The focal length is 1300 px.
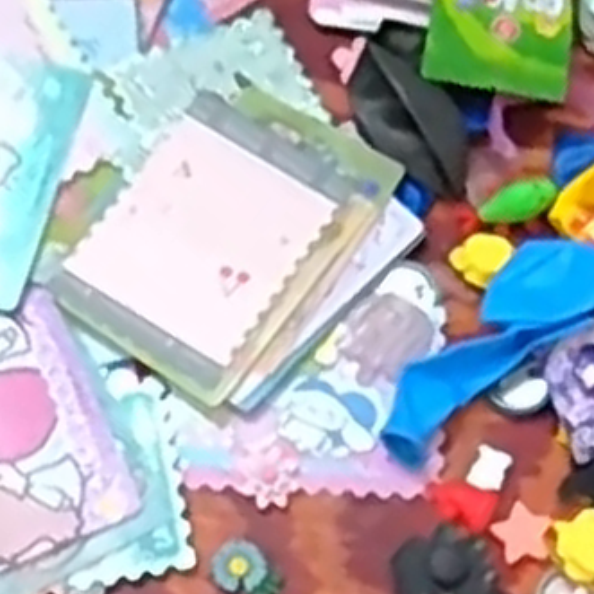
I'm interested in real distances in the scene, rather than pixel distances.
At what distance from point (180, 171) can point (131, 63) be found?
0.155 feet

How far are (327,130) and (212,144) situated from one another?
4.0 centimetres

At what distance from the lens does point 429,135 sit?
436mm

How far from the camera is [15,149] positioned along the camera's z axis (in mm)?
436

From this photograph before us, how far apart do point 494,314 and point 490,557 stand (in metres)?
0.075

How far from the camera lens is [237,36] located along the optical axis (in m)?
0.462

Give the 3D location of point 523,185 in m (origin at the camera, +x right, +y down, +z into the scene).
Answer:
(0.076, -0.037, 0.435)

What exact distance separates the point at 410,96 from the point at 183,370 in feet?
0.389

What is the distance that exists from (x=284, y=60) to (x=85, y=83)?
0.069 meters

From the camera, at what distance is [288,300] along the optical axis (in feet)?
1.359

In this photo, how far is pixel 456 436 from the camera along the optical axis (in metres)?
0.409

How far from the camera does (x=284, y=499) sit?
1.306ft

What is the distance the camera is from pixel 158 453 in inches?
15.87

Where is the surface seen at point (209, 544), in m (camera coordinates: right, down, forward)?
(-0.026, 0.075, 0.391)

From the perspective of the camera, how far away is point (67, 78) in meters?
0.447

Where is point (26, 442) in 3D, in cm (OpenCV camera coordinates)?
(-8.2, 4.4, 40.0)

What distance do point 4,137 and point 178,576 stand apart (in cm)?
15.6

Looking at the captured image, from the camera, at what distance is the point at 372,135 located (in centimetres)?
45.0
